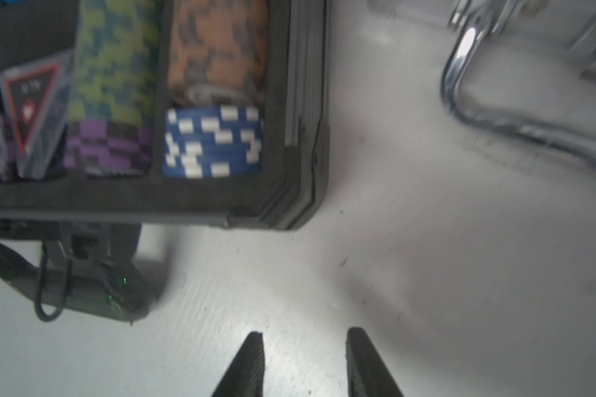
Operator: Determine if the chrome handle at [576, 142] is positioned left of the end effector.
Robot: No.
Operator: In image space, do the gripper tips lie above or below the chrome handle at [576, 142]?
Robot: Below.
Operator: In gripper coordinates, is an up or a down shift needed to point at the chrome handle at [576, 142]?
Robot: Up.
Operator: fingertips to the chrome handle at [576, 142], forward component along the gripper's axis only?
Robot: About 3.3 cm.
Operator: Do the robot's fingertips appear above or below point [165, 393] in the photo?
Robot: Above.
